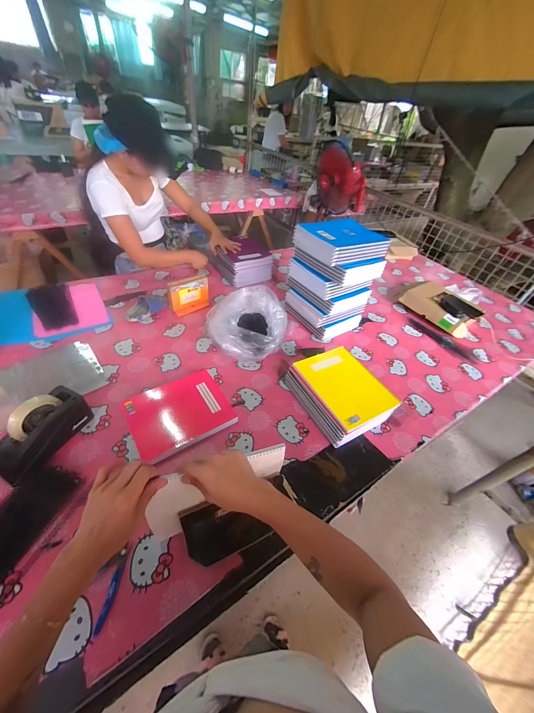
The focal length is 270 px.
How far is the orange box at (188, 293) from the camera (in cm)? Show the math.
Edge pixels: (169, 301), (208, 290)
True span ~ 16.1 cm
Apparent span = sqrt((208 - 169)**2 + (301 - 290)**2) = 41 px
Distance = focal length * true span / apparent span = 270 * 16.1 / 41 = 106.0 cm
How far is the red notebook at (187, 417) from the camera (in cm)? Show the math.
Edge pixels: (131, 437), (222, 391)
True span ~ 27.5 cm
Apparent span = sqrt((222 - 131)**2 + (437 - 391)**2) = 102 px
Distance = focal length * true span / apparent span = 270 * 27.5 / 102 = 72.8 cm
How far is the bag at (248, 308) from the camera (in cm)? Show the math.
Edge pixels: (205, 323), (287, 323)
True span ~ 28.7 cm
Apparent span = 287 - 205 = 82 px
Distance = focal length * true span / apparent span = 270 * 28.7 / 82 = 94.5 cm
